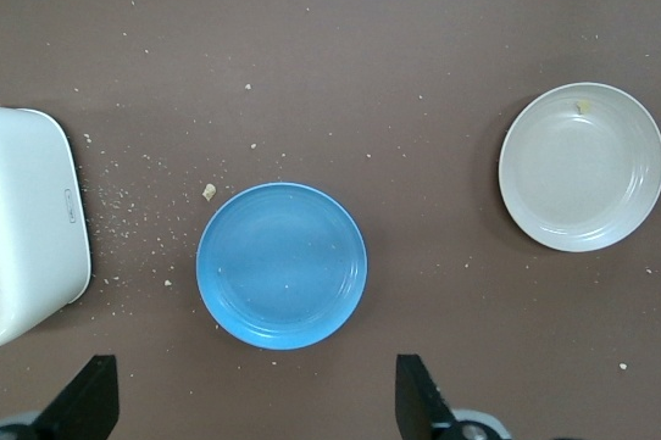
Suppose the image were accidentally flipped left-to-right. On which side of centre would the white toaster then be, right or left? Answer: right
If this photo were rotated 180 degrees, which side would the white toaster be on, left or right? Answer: right
